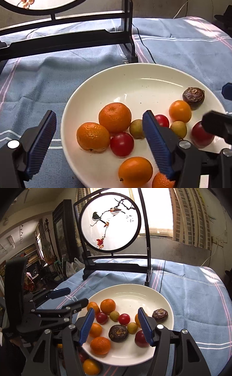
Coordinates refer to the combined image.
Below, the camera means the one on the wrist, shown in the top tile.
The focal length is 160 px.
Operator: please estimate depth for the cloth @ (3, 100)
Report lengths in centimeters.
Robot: 26.2 cm.
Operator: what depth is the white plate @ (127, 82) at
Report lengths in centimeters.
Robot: 29.8 cm.
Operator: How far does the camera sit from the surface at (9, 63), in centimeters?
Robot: 35.4 cm.
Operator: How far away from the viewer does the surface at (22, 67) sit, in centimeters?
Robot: 33.5 cm.
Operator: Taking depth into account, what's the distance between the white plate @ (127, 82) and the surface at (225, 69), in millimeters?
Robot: 293 mm.
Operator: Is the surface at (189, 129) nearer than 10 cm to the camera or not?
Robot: No.
